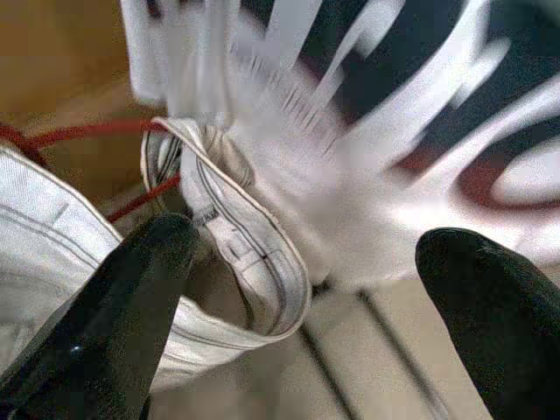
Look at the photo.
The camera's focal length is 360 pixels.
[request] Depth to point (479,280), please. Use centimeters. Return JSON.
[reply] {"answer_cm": 8}
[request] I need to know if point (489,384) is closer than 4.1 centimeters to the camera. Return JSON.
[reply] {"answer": false}
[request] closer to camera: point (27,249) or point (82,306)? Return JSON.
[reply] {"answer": "point (82,306)"}
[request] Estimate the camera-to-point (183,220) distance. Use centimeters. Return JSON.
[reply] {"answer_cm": 9}
